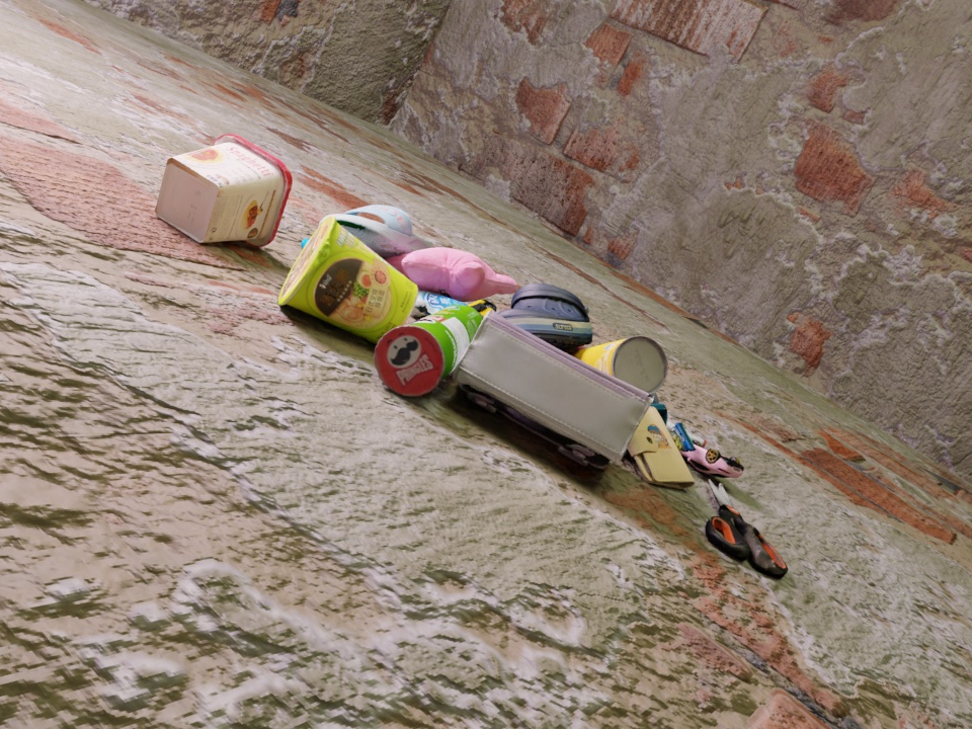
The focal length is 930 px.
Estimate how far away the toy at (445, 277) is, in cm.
134.3
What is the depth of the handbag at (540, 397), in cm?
101.3
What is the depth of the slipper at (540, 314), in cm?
120.2
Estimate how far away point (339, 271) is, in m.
0.957
